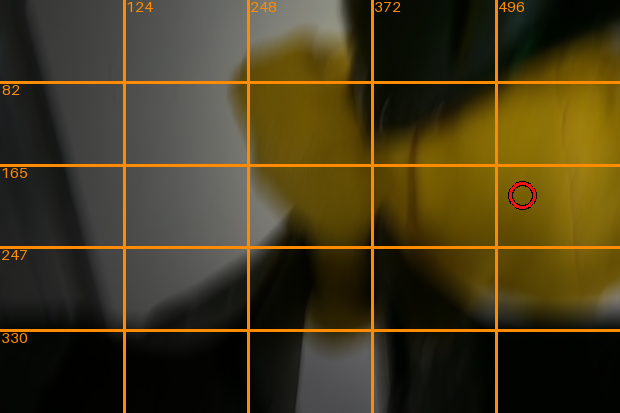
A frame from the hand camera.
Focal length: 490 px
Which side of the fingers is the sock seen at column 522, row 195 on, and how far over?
Right: 2.1 inches
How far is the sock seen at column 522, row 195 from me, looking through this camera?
Roughly 5.5 inches
